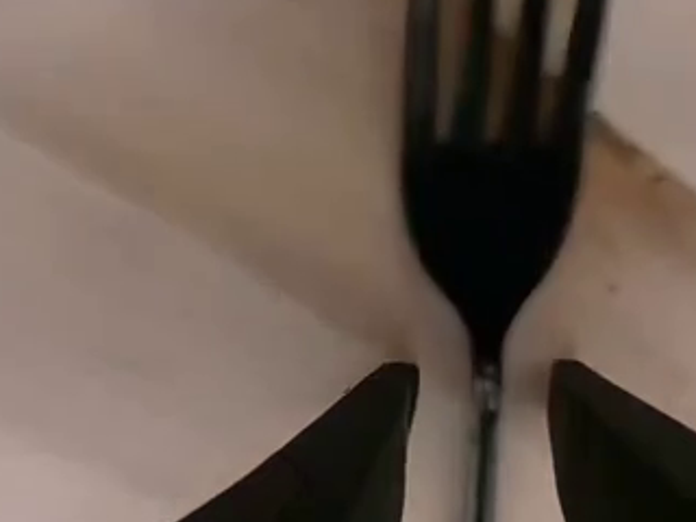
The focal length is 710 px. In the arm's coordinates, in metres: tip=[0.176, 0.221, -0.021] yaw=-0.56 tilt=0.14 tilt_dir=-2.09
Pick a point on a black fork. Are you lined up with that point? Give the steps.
Black fork: at (490, 185)
Spot straight below the gripper: (482, 386)
Offset right in the image: about -0.002 m
Offset up in the image: about 0.035 m
Image right, in the arm's axes = (cos(yaw), sin(yaw)) = (cos(-0.56), sin(-0.56)) = (0.847, -0.531)
Image up, in the arm's axes = (-sin(yaw), cos(yaw)) = (0.531, 0.847)
Move = offset right * image right + offset up * image up = -0.002 * (0.847, -0.531) + 0.035 * (0.531, 0.847) = (0.017, 0.031) m
Target = tip + move = (0.176, 0.221) + (0.017, 0.031) = (0.193, 0.252) m
Length of the move = sqrt(0.017^2 + 0.031^2) = 0.035 m
Lined up (within 0.02 m)? 0.035 >= 0.02, so no
